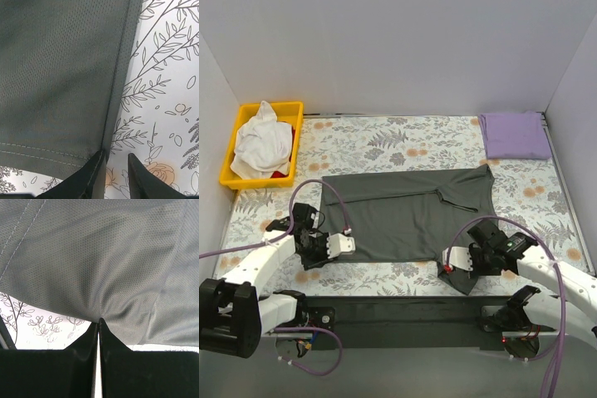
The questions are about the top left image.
> Would the hand remain short of the shirt at (32, 71) following a 4 cm forward move along its axis?
No.
> In this wrist-cam shot, is the shirt at (32, 71) on the left or the right side of the fingers?
Left, as far as I can tell.
